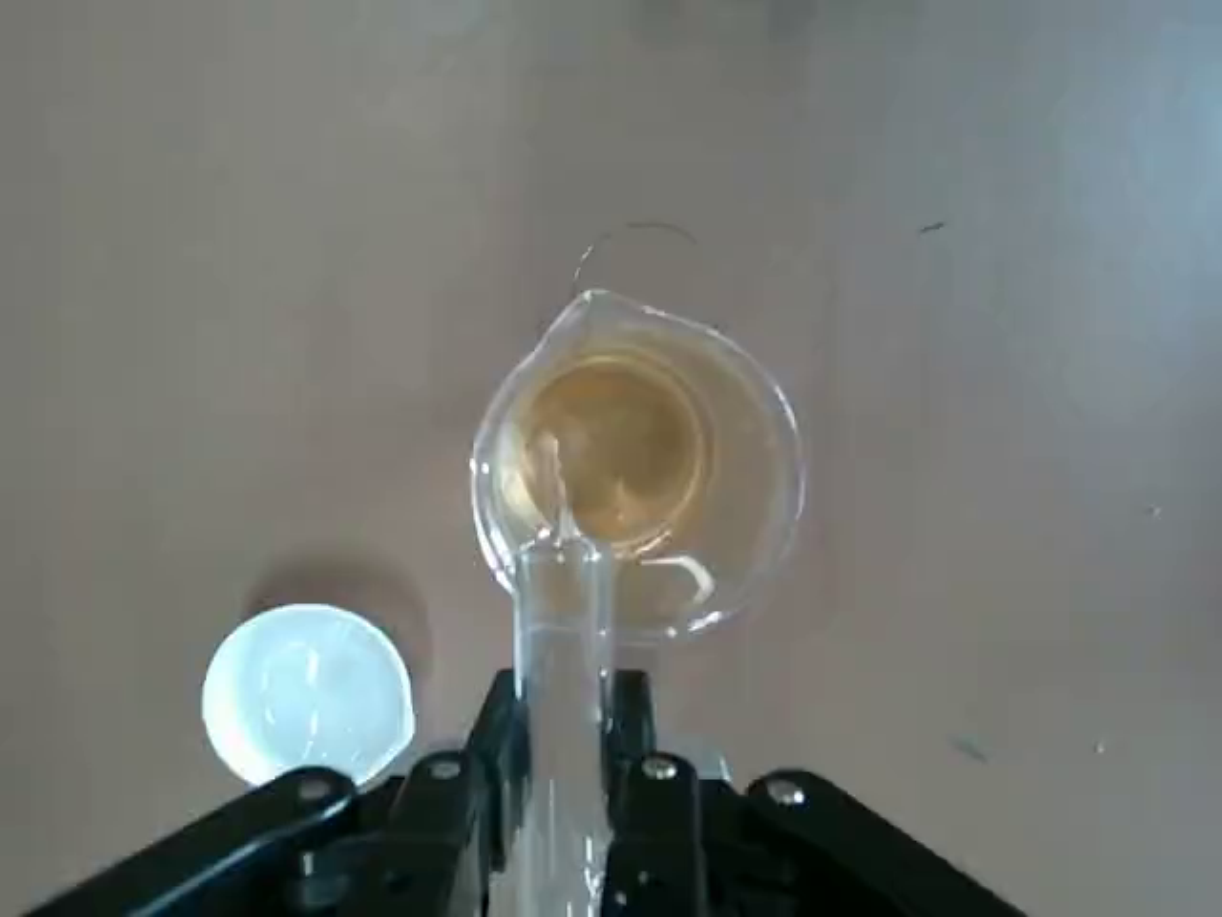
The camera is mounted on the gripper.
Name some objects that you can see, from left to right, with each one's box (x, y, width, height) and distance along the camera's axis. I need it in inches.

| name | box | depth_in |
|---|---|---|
| small white bowl | [202, 604, 214, 181] | 9.6 |
| clear glass beaker | [472, 290, 332, 354] | 10.1 |

